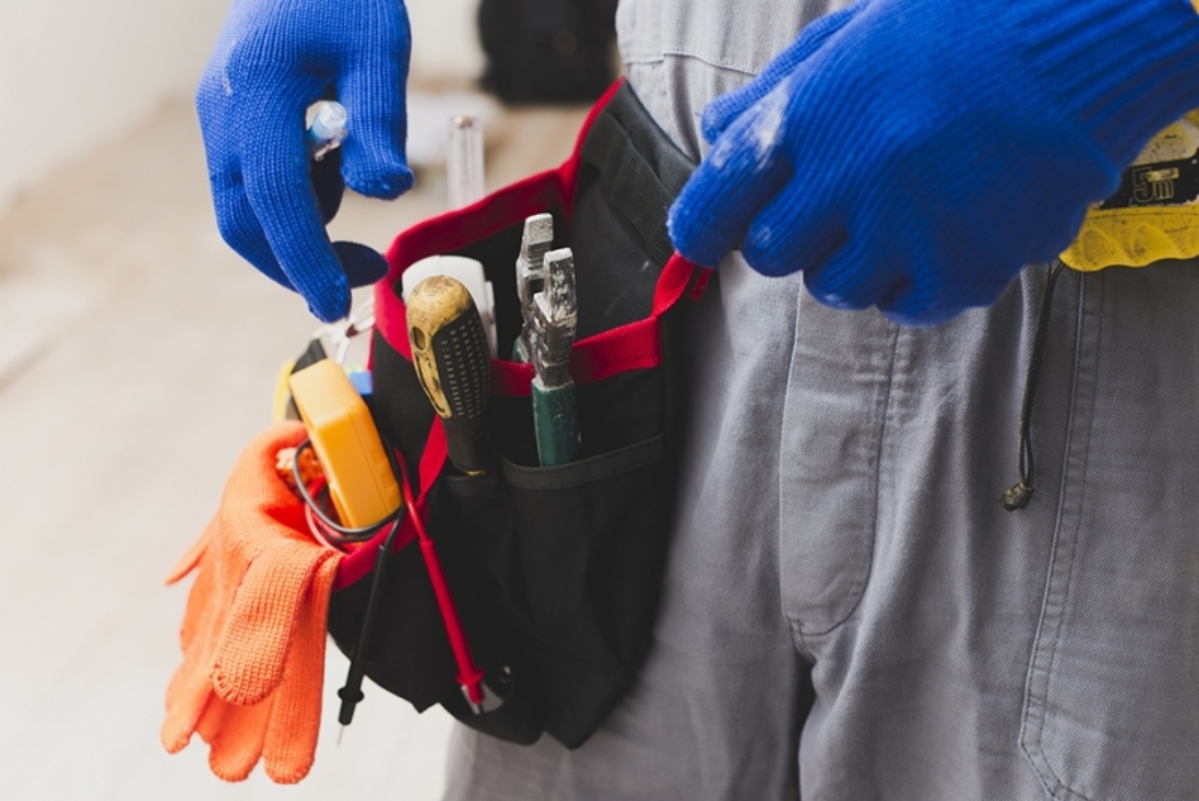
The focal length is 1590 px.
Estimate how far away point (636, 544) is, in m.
0.774
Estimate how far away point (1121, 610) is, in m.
0.658
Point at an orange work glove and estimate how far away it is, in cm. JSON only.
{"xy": [253, 627], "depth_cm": 75.1}
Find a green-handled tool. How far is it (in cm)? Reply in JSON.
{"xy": [555, 361], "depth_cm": 71.5}
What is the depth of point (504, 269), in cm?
82.9
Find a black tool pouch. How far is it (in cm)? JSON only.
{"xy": [523, 514], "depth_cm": 77.0}
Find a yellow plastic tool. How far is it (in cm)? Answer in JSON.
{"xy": [346, 444], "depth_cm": 76.9}
